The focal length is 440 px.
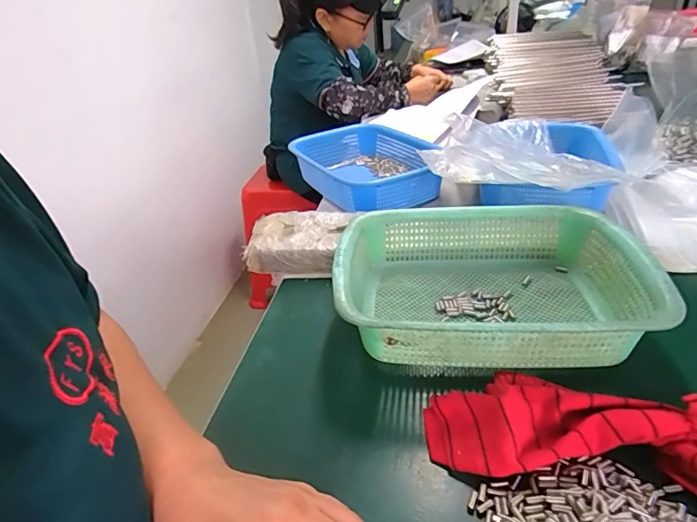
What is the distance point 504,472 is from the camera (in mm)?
318

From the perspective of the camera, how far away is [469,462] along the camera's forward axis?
33.2 cm

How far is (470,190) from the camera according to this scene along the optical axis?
73.4 centimetres

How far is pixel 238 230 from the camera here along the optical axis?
182.4 cm

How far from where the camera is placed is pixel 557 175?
0.591 metres

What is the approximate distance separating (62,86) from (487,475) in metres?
1.893

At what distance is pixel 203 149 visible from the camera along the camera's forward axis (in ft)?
5.811

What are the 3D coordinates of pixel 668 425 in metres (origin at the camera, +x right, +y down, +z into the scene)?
(0.234, 0.120, 0.322)

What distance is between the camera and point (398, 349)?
39.7cm

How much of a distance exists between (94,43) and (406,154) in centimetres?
147.4

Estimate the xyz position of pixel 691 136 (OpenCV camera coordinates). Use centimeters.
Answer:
(54.0, -19.6, 69.6)

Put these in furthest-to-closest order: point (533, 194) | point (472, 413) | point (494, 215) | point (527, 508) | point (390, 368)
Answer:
point (533, 194) → point (494, 215) → point (390, 368) → point (472, 413) → point (527, 508)

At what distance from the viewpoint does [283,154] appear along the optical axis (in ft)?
4.628

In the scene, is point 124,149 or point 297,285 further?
point 124,149

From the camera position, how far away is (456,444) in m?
0.343

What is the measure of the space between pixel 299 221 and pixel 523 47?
918 millimetres

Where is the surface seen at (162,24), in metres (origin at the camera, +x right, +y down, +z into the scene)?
(-0.721, -0.916, 1.710)

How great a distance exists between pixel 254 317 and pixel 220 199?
50.4 cm

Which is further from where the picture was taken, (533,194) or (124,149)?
(124,149)

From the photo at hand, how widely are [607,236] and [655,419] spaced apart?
0.214 metres

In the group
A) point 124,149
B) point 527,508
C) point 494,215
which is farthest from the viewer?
point 124,149

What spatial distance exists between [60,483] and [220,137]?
175.1 centimetres

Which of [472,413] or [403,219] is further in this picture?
[403,219]
